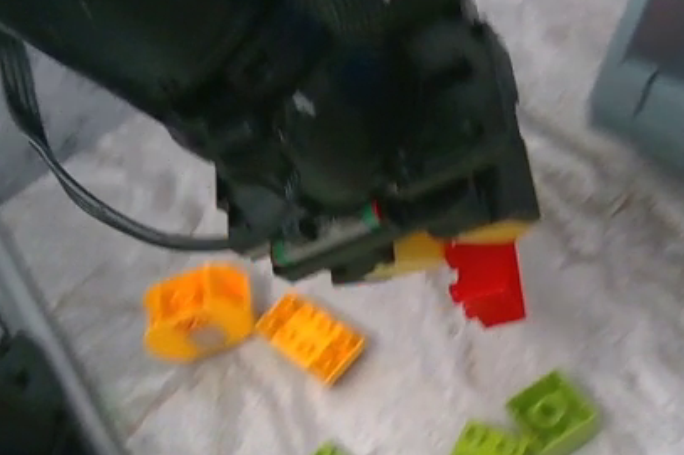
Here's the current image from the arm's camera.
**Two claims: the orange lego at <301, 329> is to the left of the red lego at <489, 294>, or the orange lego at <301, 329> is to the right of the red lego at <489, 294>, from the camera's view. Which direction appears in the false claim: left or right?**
right

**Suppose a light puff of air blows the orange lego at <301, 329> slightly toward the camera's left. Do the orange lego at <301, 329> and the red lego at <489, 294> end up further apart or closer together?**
further apart

